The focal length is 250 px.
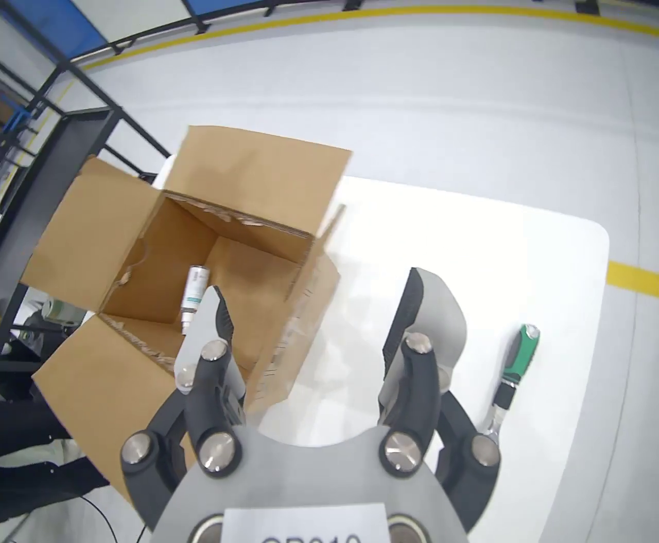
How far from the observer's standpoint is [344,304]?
43.5 centimetres

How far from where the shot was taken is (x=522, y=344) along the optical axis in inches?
12.84

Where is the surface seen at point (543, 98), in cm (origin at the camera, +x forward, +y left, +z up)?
(114.0, -113.1, 88.8)

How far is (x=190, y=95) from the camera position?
187.3 cm

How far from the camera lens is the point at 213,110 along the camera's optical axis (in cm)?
173.7

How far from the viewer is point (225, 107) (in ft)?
5.635

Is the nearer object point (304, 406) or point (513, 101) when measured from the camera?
point (304, 406)

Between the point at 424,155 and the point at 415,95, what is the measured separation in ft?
1.408

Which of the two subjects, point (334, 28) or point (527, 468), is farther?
point (334, 28)

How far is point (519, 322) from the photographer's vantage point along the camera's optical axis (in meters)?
0.355

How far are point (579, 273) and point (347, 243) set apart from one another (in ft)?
1.198

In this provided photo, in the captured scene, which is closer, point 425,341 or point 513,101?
point 425,341

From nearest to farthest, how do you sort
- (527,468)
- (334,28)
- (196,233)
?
(527,468)
(196,233)
(334,28)

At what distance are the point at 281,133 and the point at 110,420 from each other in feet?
5.229

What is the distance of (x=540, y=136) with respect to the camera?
42.93 inches

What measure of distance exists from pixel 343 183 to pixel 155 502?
511 mm

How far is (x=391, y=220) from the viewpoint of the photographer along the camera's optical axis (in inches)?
17.82

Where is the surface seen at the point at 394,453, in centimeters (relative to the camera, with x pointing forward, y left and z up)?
(5.7, -1.7, -4.2)

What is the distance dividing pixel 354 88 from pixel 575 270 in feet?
5.240

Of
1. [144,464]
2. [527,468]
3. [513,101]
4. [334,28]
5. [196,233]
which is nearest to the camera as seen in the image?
[144,464]

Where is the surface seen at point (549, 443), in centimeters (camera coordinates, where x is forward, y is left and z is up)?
(30.5, -30.2, -22.6)

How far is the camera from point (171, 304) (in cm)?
50.6

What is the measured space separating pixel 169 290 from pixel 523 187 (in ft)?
4.512
